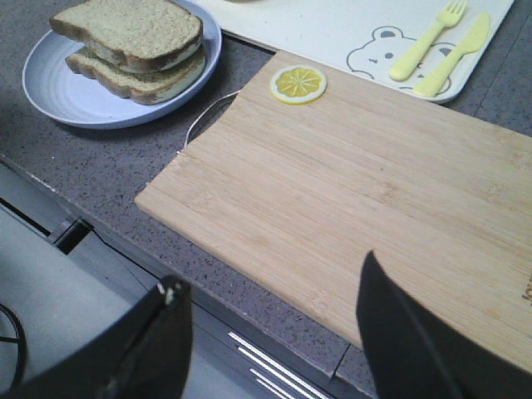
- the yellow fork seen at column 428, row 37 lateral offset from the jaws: Right 0.180 m
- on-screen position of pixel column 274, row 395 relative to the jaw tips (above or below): Below
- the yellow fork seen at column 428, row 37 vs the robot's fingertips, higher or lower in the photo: Higher
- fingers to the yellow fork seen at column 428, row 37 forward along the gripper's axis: 0.399 m
